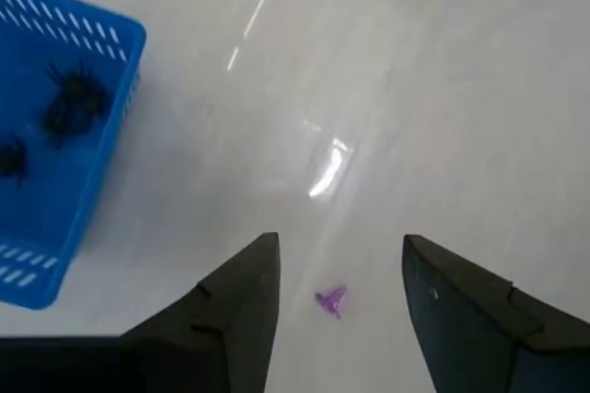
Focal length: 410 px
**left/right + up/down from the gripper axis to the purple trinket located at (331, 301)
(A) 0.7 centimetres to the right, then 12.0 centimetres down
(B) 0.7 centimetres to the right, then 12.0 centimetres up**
A

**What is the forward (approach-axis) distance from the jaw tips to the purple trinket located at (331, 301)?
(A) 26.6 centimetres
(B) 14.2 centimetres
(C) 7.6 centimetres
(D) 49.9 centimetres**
B

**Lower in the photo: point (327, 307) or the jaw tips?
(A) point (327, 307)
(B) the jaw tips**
A

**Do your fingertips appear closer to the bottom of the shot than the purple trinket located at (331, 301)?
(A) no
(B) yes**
A

